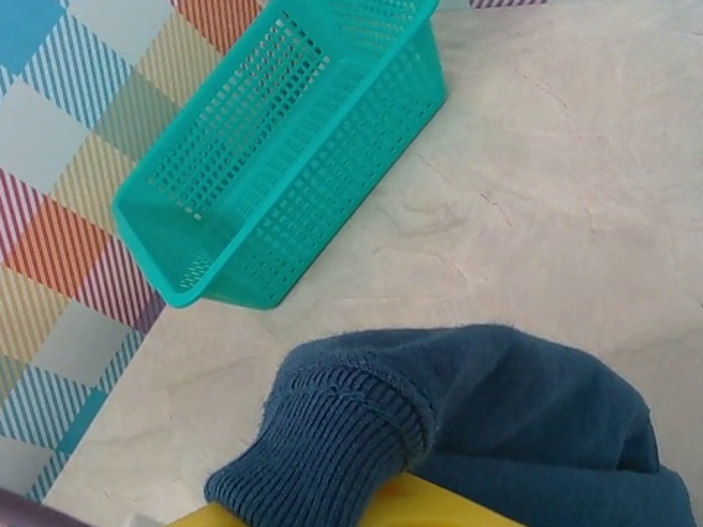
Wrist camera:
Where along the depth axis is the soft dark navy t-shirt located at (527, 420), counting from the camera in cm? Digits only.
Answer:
11.6
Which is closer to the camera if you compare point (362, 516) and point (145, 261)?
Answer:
point (362, 516)
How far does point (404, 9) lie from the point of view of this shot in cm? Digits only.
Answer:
52.2
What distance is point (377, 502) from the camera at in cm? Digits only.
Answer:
7.5
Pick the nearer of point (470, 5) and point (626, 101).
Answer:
point (626, 101)
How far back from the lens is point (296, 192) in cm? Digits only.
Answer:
48.0
